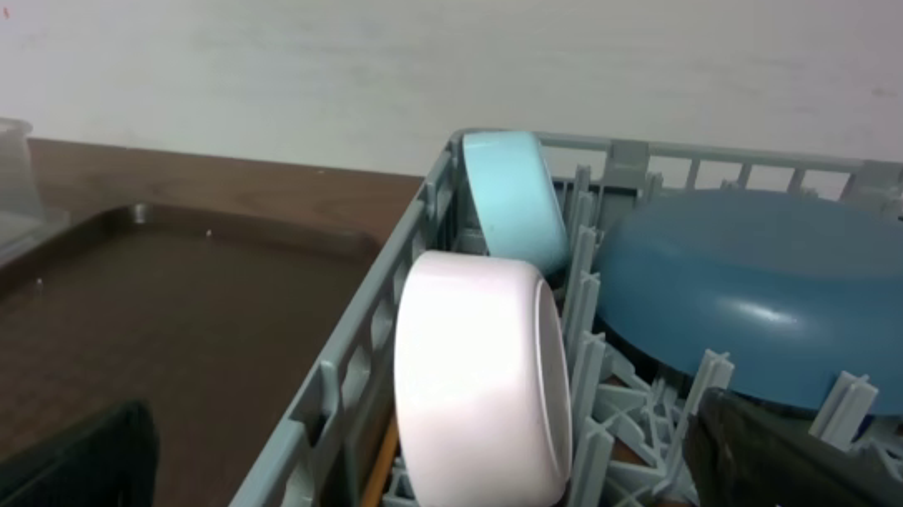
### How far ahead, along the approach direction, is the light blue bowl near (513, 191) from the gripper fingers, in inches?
That'd be 9.7 in.

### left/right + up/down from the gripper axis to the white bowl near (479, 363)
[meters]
To center the white bowl near (479, 363) on the tool axis, the gripper moves 0.022 m to the right and 0.046 m down.

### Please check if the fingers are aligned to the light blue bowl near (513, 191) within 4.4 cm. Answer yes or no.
No.

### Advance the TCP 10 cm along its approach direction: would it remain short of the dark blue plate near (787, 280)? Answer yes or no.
Yes.

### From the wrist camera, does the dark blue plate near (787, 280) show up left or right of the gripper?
Pretty sure it's right.

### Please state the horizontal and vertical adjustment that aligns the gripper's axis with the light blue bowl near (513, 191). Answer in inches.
Shift 2.3 in to the right and 1.6 in down.

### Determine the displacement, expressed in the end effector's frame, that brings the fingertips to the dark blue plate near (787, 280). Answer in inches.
The TCP reaches the dark blue plate near (787, 280) after a tool-frame translation of 7.0 in to the right, 2.0 in down and 6.1 in forward.

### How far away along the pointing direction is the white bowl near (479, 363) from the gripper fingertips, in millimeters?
About 82 mm.

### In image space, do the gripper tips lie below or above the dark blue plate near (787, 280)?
In the 2D image, the gripper tips are below the dark blue plate near (787, 280).

